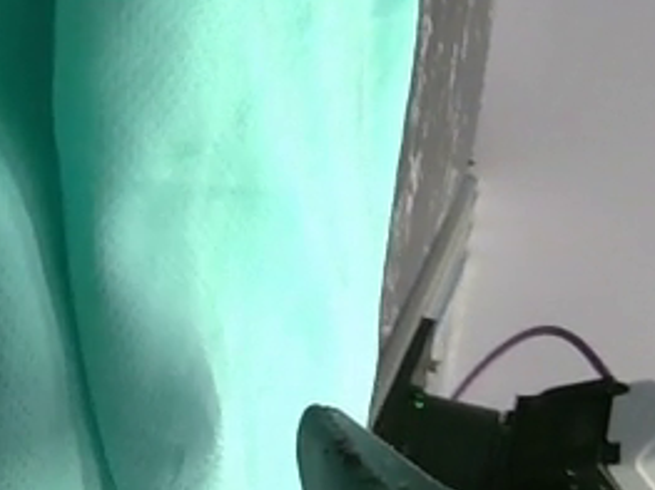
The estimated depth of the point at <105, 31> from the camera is 0.13 meters.
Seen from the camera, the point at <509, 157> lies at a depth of 0.86 meters.
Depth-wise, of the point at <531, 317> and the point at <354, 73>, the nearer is the point at <354, 73>.
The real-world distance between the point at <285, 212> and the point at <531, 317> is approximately 0.77 meters.
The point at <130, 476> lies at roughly 0.14 meters from the camera.
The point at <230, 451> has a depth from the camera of 0.15 meters.
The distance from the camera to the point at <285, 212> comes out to 0.19 meters.
